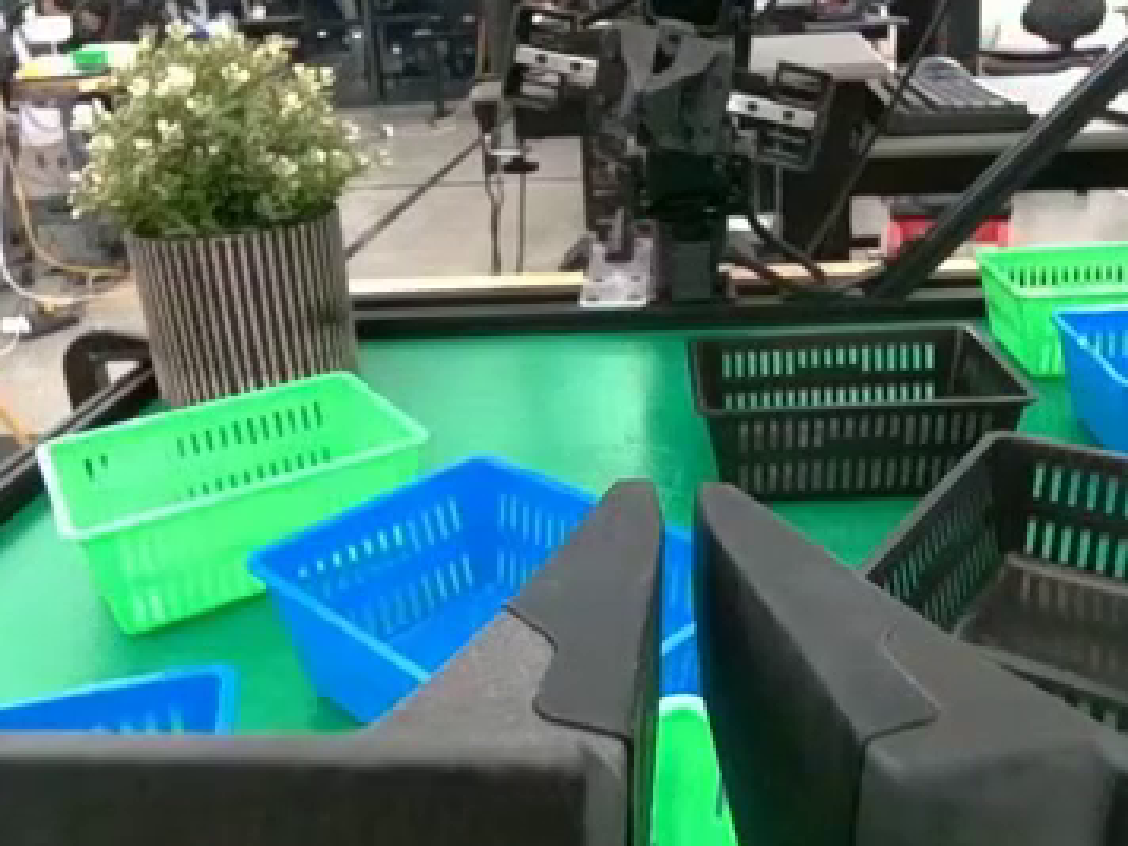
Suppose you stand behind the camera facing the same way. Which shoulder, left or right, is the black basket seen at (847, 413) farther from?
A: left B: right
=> A
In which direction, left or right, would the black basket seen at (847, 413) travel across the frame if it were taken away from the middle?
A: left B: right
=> B
